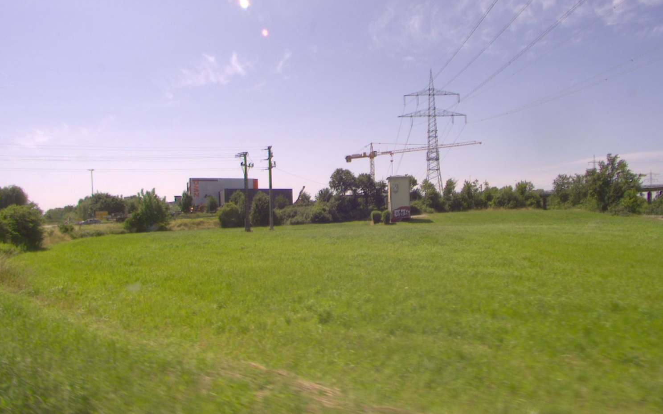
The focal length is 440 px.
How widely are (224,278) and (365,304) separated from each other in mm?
8419

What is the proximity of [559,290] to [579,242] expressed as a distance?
21.1 metres

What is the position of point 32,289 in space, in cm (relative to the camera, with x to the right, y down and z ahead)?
(-997, 266, 1506)

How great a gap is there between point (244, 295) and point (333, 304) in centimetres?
364

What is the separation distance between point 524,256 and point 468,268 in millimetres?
5853

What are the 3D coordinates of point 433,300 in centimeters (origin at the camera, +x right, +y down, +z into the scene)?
(296, 260, 1241)

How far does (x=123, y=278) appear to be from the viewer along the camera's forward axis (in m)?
19.4

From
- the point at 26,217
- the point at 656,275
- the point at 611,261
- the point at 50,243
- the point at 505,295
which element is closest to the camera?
the point at 505,295

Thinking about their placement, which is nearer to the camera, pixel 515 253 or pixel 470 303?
pixel 470 303

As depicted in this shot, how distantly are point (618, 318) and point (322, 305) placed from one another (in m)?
7.56

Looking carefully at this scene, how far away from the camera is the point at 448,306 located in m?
11.4

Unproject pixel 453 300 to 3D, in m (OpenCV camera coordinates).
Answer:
(3.49, 2.56, 12.26)

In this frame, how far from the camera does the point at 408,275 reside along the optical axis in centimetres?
1763

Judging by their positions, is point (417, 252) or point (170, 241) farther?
point (170, 241)

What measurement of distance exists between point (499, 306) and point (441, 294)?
211 centimetres

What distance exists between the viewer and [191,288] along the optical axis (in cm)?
1590

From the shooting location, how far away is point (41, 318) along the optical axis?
7.46 metres

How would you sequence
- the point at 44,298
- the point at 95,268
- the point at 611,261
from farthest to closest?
1. the point at 95,268
2. the point at 611,261
3. the point at 44,298

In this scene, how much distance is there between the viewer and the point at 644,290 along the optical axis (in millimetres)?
13098

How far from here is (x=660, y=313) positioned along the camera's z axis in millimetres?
9995

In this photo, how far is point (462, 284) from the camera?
14.9 metres

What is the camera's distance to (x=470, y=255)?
24.1 m

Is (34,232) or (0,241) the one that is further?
(34,232)
